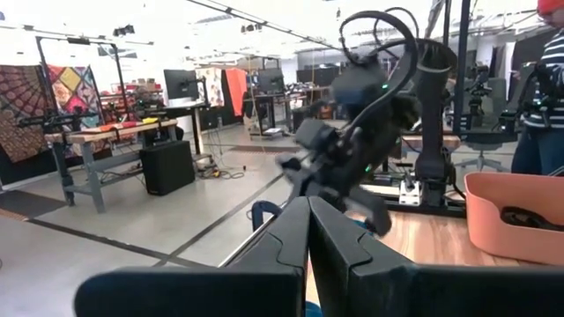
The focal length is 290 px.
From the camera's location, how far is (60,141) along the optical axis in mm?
3333

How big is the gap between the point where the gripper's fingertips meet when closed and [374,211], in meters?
0.175

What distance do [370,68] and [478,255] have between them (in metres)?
0.465

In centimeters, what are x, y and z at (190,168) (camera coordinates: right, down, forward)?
(-128.7, 10.4, 394.9)

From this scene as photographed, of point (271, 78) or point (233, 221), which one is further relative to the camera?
point (271, 78)

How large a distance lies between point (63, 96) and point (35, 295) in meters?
2.762

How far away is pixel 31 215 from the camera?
10.482 feet

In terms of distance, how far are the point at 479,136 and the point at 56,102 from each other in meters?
4.552

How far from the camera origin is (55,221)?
300.5cm

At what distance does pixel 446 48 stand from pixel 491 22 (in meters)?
4.809

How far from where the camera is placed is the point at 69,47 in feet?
13.384

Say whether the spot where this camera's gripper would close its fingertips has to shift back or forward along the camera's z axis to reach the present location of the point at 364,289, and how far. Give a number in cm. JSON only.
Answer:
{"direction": "back", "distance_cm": 5.6}

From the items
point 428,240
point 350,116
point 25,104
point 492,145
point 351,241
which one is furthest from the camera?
point 25,104

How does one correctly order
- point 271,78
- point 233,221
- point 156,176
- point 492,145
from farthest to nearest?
1. point 271,78
2. point 156,176
3. point 233,221
4. point 492,145

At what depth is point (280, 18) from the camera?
202.36 inches

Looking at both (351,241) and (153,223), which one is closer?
(351,241)

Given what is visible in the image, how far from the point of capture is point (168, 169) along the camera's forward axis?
3603 millimetres

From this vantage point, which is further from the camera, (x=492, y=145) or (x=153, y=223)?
(x=153, y=223)

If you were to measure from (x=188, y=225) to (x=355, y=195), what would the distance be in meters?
2.716

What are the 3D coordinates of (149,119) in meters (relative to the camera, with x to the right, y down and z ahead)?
(-1.767, -0.550, 3.739)

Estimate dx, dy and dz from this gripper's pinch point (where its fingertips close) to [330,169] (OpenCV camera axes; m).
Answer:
(0.043, -0.009, 0.218)

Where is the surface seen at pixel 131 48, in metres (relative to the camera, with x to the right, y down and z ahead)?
(-2.589, -1.913, 4.822)

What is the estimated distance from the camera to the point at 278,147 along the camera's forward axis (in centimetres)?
549.2

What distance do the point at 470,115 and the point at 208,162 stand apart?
3.790 metres

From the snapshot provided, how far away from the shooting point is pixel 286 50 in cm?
551.4

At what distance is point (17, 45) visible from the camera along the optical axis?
3.961 m

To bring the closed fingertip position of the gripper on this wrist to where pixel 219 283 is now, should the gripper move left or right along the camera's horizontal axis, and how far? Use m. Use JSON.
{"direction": "left", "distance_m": 0.018}
